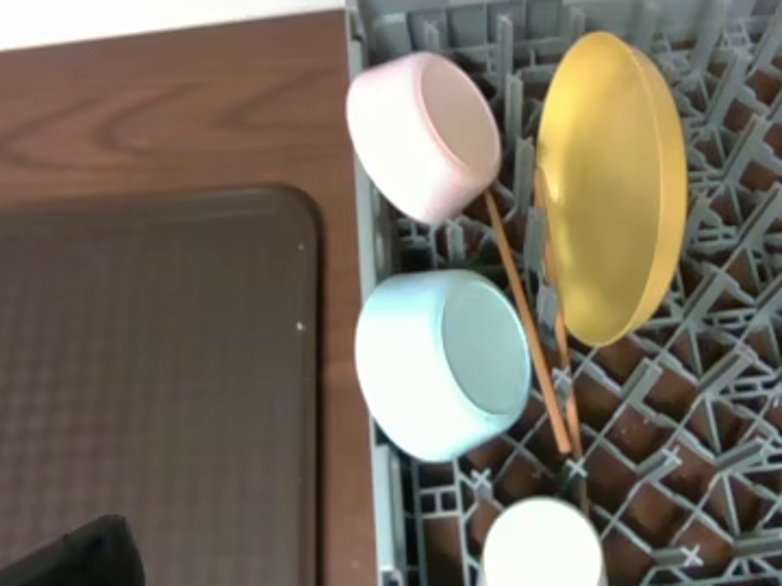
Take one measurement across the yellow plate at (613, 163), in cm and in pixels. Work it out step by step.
Physical span ≈ 17.5 cm
Opposite edges: (611, 35), (611, 341)
Apparent span = 341 - 35 = 306 px
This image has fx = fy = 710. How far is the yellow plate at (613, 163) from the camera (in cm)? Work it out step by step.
Depth = focal length * physical span / apparent span = 710 * 17.5 / 306 = 40.6 cm
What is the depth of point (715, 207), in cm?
52.9
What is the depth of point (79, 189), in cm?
56.8
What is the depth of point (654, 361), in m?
0.478
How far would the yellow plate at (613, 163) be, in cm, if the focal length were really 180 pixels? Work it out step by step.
Depth = focal length * physical span / apparent span = 180 * 17.5 / 306 = 10.3 cm
